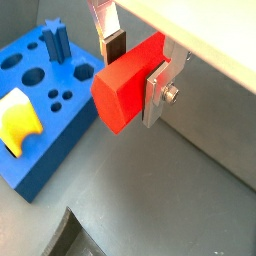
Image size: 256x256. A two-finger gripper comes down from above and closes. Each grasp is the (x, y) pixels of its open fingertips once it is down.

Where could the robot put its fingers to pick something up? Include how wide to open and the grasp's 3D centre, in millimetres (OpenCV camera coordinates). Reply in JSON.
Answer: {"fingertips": [[41, 49], [74, 39]], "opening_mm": 65, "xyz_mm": [-136, -128, 316]}

